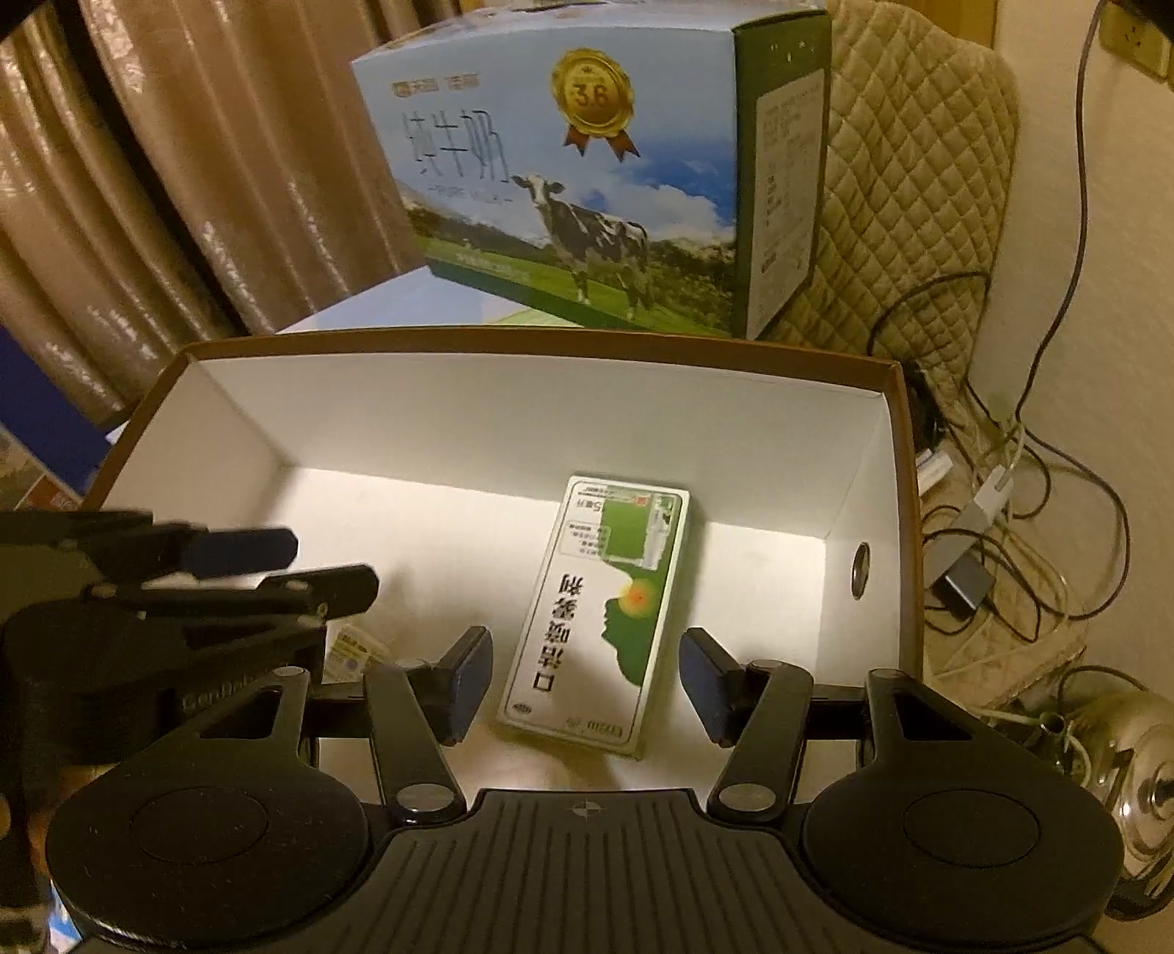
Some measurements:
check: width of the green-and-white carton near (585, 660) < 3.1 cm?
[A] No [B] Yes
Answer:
[A] No
